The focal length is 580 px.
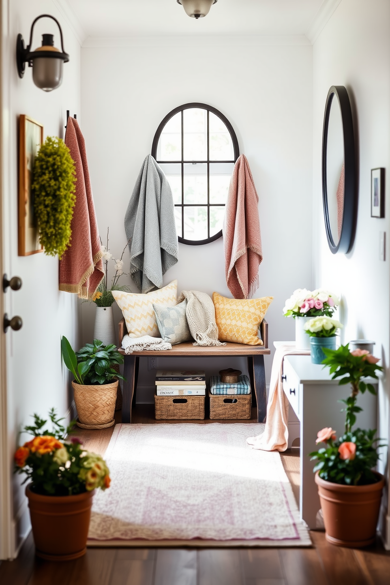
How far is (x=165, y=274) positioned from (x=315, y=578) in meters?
2.62

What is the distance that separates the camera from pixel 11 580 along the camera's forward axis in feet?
6.89

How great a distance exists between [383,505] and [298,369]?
26.6 inches

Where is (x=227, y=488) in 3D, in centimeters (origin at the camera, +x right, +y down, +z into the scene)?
(16, 96, 285)

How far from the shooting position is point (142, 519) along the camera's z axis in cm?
256

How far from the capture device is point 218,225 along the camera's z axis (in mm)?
4363

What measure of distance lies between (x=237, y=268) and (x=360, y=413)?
1.86 metres

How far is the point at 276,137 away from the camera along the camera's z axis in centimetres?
425

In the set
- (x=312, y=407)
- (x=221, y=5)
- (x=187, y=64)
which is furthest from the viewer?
(x=187, y=64)

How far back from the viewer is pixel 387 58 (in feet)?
7.76

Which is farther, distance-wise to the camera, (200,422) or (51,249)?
(200,422)

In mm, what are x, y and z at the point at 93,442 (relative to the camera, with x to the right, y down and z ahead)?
(-616, 910, 3516)

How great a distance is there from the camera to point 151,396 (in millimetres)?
4395

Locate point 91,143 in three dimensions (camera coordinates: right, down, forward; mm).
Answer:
(-761, -1091, 4258)

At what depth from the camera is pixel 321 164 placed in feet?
12.0

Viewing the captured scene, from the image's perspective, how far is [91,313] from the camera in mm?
4332

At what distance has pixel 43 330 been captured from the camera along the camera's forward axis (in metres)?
2.95

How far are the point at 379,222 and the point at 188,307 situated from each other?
185 cm

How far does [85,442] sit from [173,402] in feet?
2.36

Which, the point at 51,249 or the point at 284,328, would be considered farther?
the point at 284,328

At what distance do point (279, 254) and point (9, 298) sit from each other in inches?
98.3

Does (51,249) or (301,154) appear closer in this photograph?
(51,249)

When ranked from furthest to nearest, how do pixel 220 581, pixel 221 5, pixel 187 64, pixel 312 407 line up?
pixel 187 64, pixel 221 5, pixel 312 407, pixel 220 581
